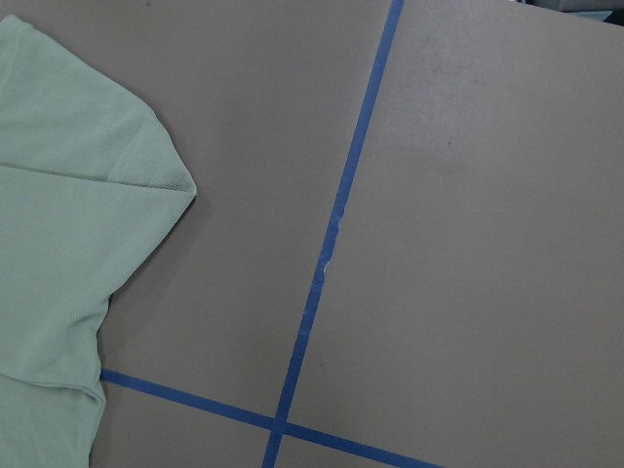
- How far is it from the surface at 273,442 over to the surface at 421,181?
- roughly 24.8 cm
- From this vantage point, how far off is the surface at 69,183?
- roughly 39.2 cm
- distance camera the surface at 64,338
- roughly 36.6 cm
- I need to know: is the surface at 421,181 over 58 cm from the camera?
- no
- I'd like the distance from the camera to the surface at 403,210.
- roughly 38.0 cm
- What's the distance to the surface at 63,169 from the camera position?
- roughly 39.7 cm
- Is the surface at 541,178 more distant from the camera than 74 cm?
- no
